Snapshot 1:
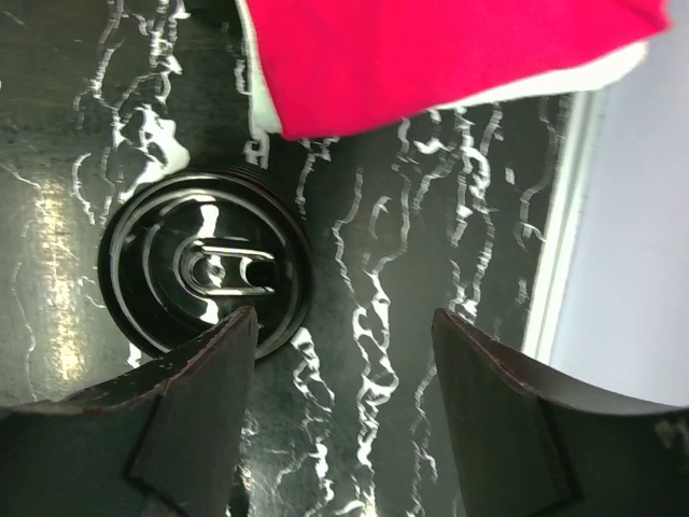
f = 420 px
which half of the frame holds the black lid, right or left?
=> left
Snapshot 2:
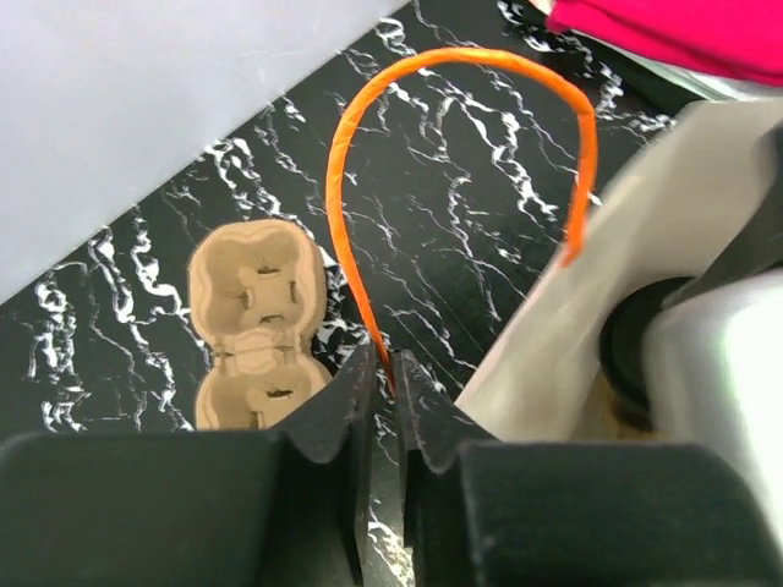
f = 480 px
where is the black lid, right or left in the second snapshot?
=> right
